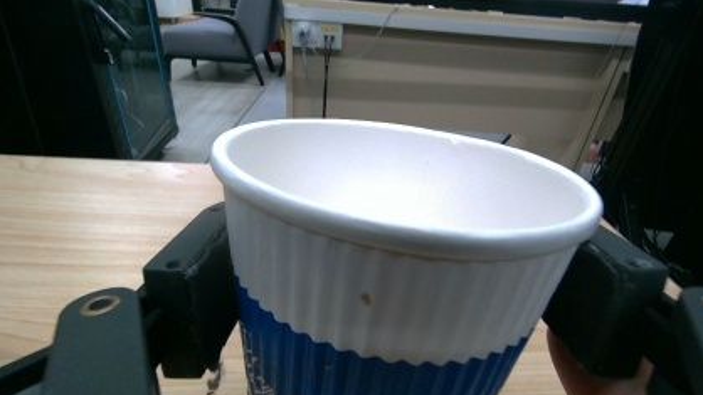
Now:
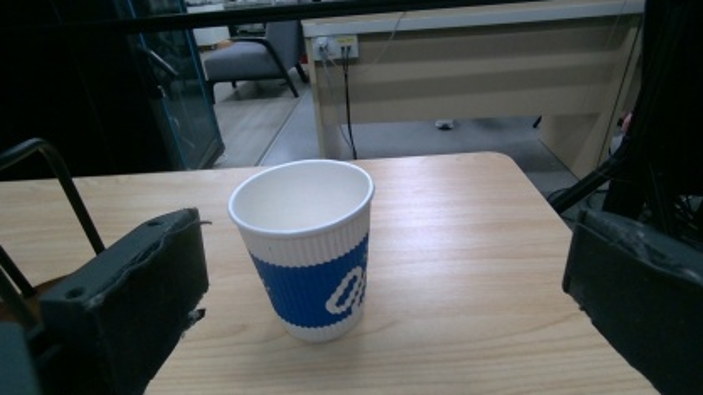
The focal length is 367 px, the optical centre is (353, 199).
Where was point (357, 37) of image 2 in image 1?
[342, 28]
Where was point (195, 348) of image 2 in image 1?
out of view
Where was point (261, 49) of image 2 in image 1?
[228, 29]
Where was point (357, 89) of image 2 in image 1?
[336, 84]
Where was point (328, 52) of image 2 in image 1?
[310, 39]
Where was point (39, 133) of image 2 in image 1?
out of view
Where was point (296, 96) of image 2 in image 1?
[262, 85]
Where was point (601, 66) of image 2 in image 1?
[581, 93]
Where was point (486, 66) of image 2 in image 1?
[473, 77]
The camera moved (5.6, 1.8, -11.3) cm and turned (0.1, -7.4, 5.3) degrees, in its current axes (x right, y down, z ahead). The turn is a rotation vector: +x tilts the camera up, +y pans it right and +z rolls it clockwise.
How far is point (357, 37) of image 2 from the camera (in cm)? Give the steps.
In image 1: (342, 28)
Lens distortion: small
Without the rotation = (342, 28) rotated by (-0.1, 7.4, -5.3) degrees = (374, 28)
Parallax in x = 374 - 357 = 17 px
Pixels from centre = 374 - 353 = 21 px
Depth = (focal length × move right - pixels from centre × move ahead) / parallax = (367 × 5.6 - 21 × (-11.3)) / 17 = (2055.2 - (-237.3)) / 17 = 2292.5 / 17 = 134.9 cm
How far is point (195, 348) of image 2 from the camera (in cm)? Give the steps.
In image 1: out of view, so can't triangulate
Depth by eye ≈ 22.6 cm
